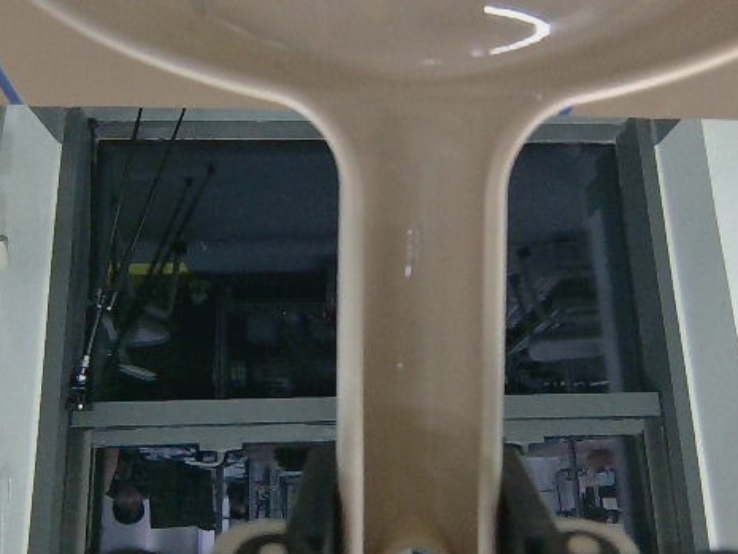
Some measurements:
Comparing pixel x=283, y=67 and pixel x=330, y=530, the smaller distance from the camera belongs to pixel x=330, y=530.
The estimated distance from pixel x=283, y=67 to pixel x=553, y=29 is 67 millimeters.
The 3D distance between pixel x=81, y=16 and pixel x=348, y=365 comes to 86 millimeters.
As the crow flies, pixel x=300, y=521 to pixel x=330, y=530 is 7 millimeters.
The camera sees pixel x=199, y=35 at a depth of 166 millimeters.
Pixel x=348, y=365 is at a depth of 138 millimeters.
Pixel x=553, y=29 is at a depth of 179 millimeters.
